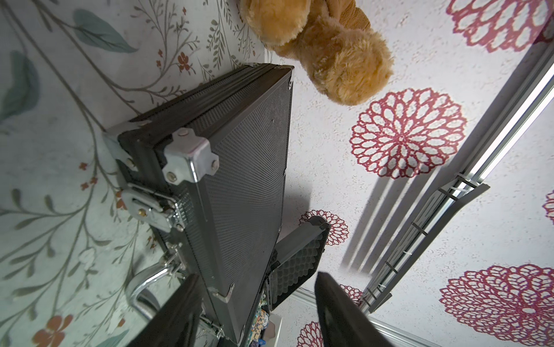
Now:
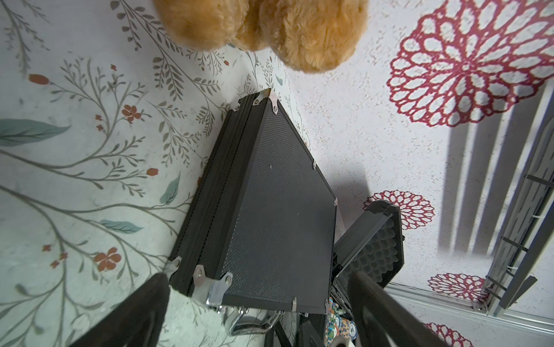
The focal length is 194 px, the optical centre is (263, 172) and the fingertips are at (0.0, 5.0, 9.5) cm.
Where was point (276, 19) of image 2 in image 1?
[328, 49]
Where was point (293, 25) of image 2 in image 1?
[341, 61]
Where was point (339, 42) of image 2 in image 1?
[366, 90]
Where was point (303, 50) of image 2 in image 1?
[340, 83]
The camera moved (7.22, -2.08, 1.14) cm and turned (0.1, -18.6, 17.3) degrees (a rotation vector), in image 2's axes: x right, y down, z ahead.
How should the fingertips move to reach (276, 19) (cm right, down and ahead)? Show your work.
In image 1: (328, 49)
Lens distortion: small
Without the rotation = (328, 49) rotated by (-0.1, 18.6, -17.3) degrees = (359, 6)
Disparity in x = 359 - 276 = 83 px
Pixels from centre = 359 - 263 = 96 px
Depth = (focal length * move right - pixels from centre * move ahead) / disparity = (194 * 7.22 - 96 * 1.14) / 83 = (1400.68 - 109.44) / 83 = 1291.24 / 83 = 15.6 cm
Right of the camera: about 1.0 cm
Down from the camera: about -11.5 cm
From the fingertips = (right, down, depth) - fingertips = (1.0, -11.5, 15.6) - (0.0, 5.0, 9.5) = (1.0, -16.5, 6.1) cm
If I closed now, would that point be between the fingertips? no
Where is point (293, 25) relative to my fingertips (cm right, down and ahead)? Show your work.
In image 1: (341, 61)
Lens distortion: small
Without the rotation = (341, 61) rotated by (-0.1, 18.6, -17.3) degrees = (379, 10)
Disparity in x = 379 - 293 = 86 px
Pixels from centre = 379 - 263 = 116 px
Depth = (focal length * move right - pixels from centre * move ahead) / disparity = (194 * 7.22 - 116 * 1.14) / 86 = (1400.68 - 132.24) / 86 = 1268.44 / 86 = 14.7 cm
Right of the camera: about 2.3 cm
Down from the camera: about -10.4 cm
From the fingertips = (right, down, depth) - fingertips = (2.3, -10.4, 14.7) - (0.0, 5.0, 9.5) = (2.3, -15.4, 5.2) cm
If I closed now, would that point be between the fingertips? no
